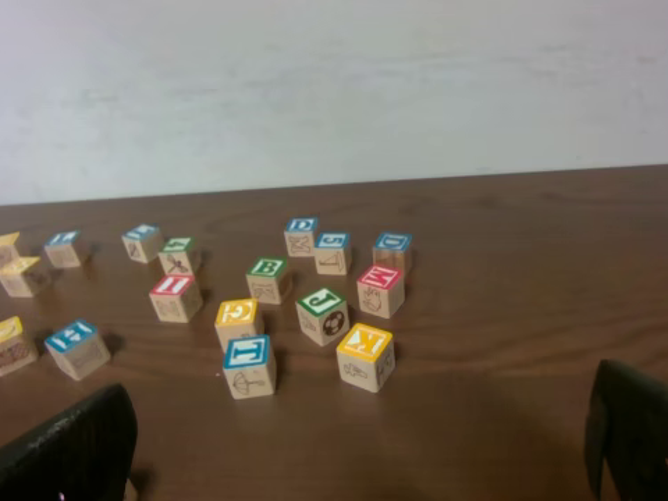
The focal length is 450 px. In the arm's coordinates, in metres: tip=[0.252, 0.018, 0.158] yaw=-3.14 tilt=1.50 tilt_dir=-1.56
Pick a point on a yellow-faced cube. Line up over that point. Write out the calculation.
Yellow-faced cube: pixel (9, 348)
Going straight down, the gripper lands: below the picture
Error right in the picture ~ -0.289 m
Error up in the picture ~ 0.207 m
Picture right, in the arm's axes = (cos(yaw), sin(yaw)) = (cos(-3.14), sin(-3.14)) = (-1.000, -0.002)
Picture up, in the arm's axes = (-sin(yaw), cos(yaw)) = (0.002, -1.000)
Move = error right * picture right + error up * picture up = -0.289 * (-1.000, -0.002) + 0.207 * (0.002, -1.000) = (0.289, -0.206) m
Goal = tip + move = (0.252, 0.018) + (0.289, -0.206) = (0.541, -0.188) m
Length of the move = sqrt(0.289**2 + (-0.206)**2) = 0.355 m
Lined up to begin with (within 0.02 m)? 0.355 >= 0.02, so no
